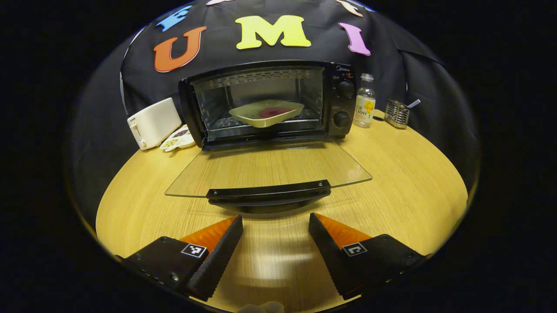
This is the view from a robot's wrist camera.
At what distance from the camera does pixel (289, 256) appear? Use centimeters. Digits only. 11
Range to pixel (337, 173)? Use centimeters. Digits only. 20
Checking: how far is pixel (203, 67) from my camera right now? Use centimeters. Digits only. 39
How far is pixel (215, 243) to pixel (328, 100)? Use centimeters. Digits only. 27
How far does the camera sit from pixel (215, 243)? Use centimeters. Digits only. 8
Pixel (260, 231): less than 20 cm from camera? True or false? True.
